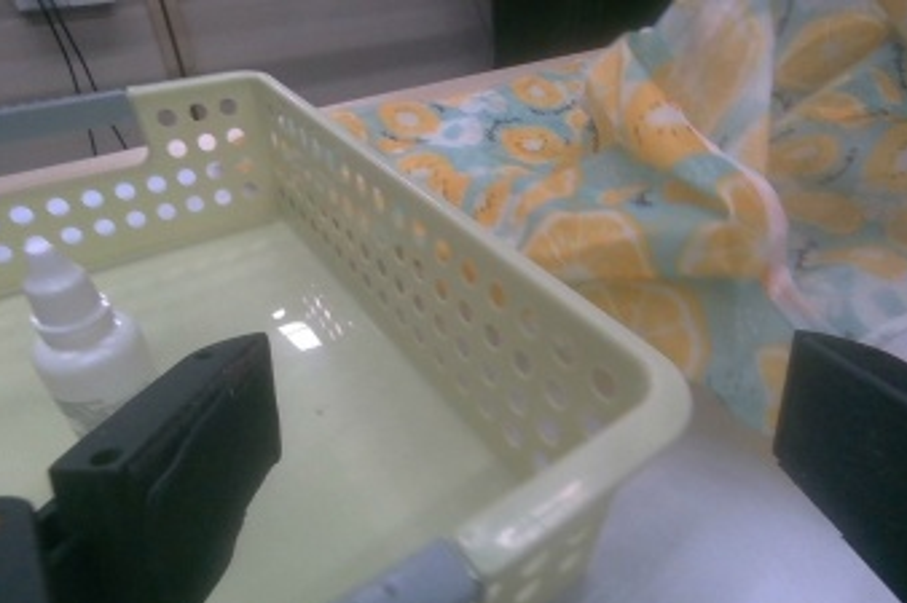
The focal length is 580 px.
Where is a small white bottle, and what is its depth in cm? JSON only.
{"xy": [92, 355], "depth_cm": 17.3}
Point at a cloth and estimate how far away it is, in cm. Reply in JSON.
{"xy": [846, 239], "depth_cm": 32.1}
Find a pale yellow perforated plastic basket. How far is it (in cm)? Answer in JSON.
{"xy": [478, 406], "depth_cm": 20.9}
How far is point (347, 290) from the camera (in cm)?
28.6
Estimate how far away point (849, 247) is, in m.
0.314
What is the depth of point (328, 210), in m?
0.273
